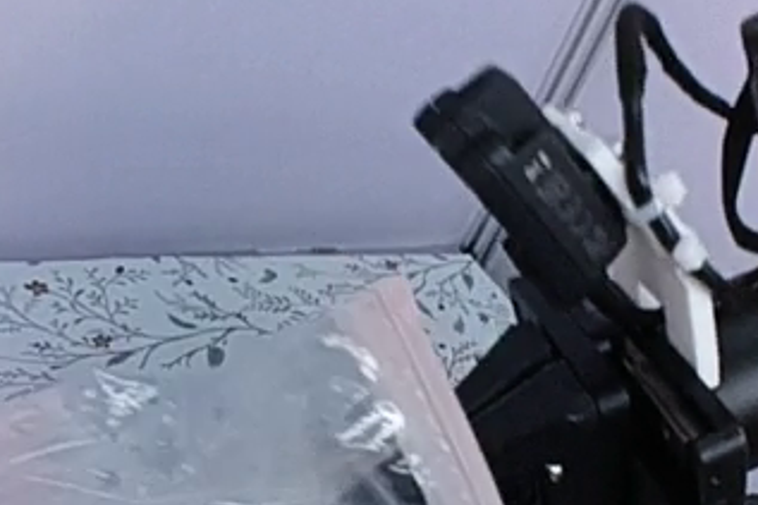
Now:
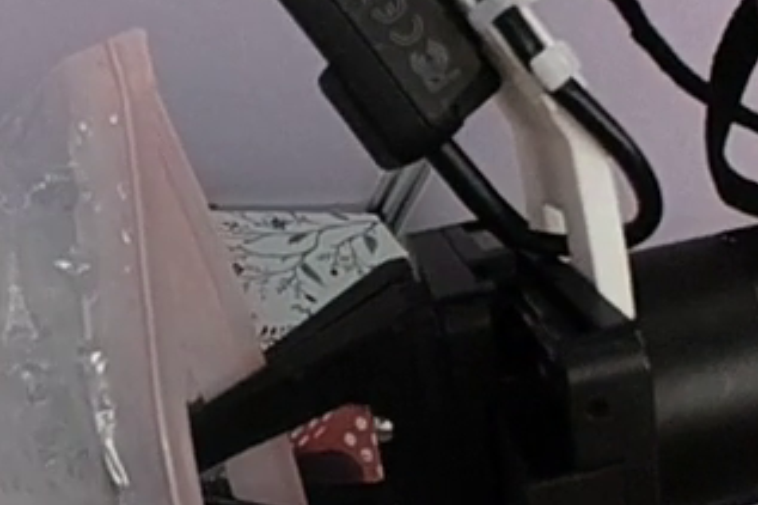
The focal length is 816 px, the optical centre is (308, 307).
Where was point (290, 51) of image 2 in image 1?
[400, 117]
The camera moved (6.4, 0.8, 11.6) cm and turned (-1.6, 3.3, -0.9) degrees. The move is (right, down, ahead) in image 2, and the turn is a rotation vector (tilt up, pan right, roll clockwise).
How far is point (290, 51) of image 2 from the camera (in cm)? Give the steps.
Match in image 1: (400, 117)
Lens distortion: too large to triangulate
Estimated depth ≈ 65.8 cm
